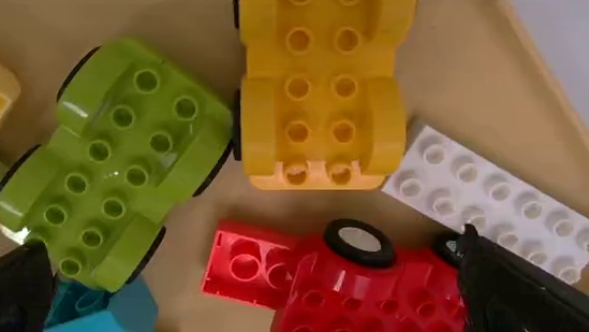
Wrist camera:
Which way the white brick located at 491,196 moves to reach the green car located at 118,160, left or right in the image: left.
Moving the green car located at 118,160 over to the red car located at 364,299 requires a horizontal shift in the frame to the right.
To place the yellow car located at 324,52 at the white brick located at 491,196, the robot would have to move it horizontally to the right in the image.
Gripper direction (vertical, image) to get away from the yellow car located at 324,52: down.
